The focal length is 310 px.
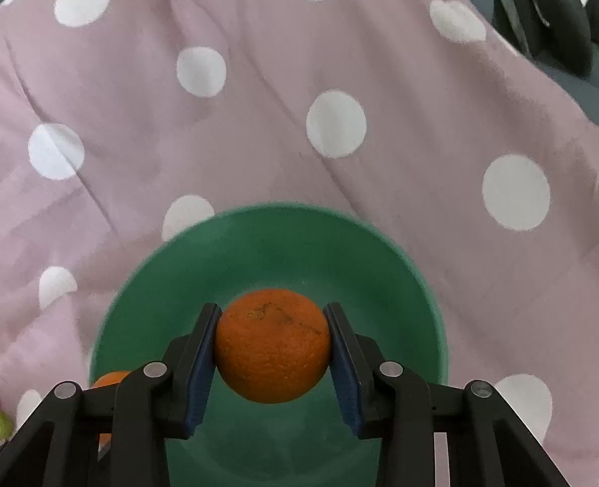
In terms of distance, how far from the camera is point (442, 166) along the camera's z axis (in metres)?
0.264

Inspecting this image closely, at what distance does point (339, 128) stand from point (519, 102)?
0.615 feet

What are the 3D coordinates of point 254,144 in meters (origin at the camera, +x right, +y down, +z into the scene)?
(-0.050, -0.111, 0.338)

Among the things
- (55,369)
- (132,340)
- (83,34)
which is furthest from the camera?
(55,369)

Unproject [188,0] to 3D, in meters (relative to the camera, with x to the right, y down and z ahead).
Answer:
(-0.128, -0.295, 0.276)

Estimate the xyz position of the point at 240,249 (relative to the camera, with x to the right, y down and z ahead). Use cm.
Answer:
(-4.3, 0.4, 23.0)

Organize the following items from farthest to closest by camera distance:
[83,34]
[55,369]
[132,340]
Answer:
[55,369]
[83,34]
[132,340]

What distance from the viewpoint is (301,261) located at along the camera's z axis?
0.766 feet

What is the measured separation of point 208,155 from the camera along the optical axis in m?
0.343

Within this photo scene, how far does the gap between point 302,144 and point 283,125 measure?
0.104ft

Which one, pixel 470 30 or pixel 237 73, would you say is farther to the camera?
pixel 237 73

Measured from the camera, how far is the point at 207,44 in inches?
12.14

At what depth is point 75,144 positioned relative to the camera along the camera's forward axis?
10.33 inches

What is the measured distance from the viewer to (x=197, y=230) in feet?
0.696

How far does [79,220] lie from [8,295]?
0.553ft

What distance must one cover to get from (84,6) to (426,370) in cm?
42.7

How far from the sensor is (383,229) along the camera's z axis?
284 mm

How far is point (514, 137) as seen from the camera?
0.227 meters

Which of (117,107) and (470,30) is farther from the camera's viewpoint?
(117,107)

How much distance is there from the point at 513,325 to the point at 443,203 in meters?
0.125

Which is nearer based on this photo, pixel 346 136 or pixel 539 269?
pixel 539 269

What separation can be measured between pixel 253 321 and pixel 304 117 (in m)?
0.270

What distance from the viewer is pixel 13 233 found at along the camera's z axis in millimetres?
255
